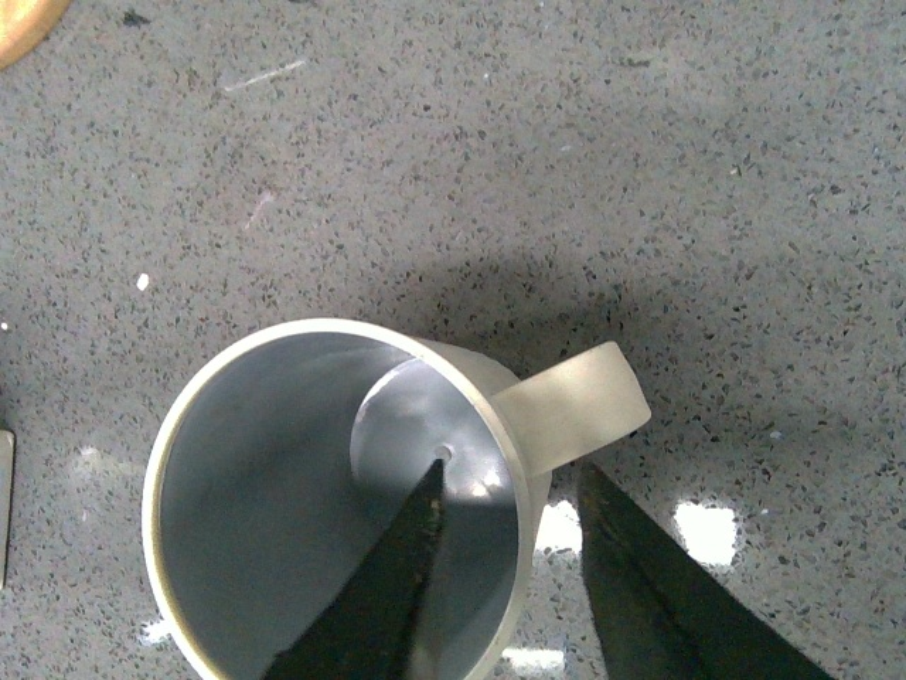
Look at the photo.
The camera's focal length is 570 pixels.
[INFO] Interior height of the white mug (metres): 0.08
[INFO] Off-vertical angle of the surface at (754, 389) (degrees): 90
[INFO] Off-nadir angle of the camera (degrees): 15
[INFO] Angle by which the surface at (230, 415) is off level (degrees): 84
